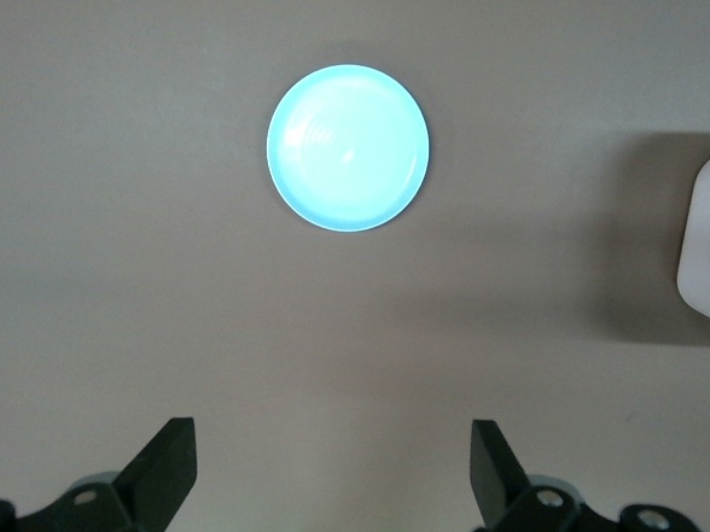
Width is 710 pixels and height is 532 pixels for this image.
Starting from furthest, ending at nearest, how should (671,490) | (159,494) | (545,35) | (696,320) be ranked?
(671,490) > (696,320) > (545,35) > (159,494)

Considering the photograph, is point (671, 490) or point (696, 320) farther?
point (671, 490)

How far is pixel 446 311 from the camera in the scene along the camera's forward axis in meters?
0.588

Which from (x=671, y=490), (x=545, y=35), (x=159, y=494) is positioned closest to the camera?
(x=159, y=494)

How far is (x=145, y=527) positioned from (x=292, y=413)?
520 mm

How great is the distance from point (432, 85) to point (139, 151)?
35.8cm

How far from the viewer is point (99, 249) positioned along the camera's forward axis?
1.949 feet

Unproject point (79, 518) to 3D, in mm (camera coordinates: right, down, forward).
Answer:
(-58, 53, 98)

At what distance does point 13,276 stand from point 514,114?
2.160ft

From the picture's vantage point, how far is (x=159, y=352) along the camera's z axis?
24.32 inches

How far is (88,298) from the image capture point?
608mm

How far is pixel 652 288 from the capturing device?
22.44 inches

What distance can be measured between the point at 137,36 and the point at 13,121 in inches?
7.30

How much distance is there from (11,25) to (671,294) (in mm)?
851

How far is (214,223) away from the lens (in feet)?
1.904

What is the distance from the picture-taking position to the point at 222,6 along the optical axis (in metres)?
0.531

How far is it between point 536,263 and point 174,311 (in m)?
0.462

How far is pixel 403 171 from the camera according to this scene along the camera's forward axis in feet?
1.800

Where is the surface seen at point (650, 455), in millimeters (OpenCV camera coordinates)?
(396, 255, 615)

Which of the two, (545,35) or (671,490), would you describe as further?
(671,490)

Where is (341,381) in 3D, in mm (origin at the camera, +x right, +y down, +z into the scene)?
(-18, 152, 614)

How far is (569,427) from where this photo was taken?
0.612 meters
